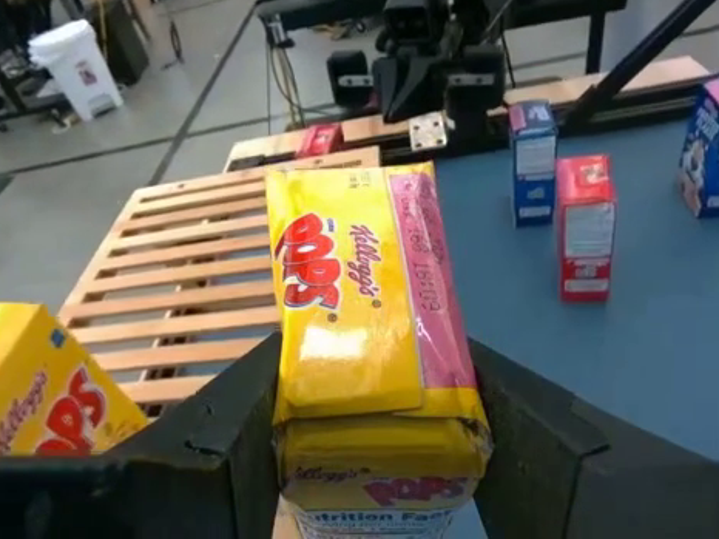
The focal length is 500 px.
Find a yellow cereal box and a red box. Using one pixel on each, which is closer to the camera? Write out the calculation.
Yellow cereal box: at (383, 433), depth: about 7.8 cm
Red box: at (585, 186), depth: about 41.3 cm
Comparison: 7.8 < 41.3
Closer to the camera: yellow cereal box
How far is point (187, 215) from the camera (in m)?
0.45
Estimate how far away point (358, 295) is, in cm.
8.9
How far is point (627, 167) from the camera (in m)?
0.60
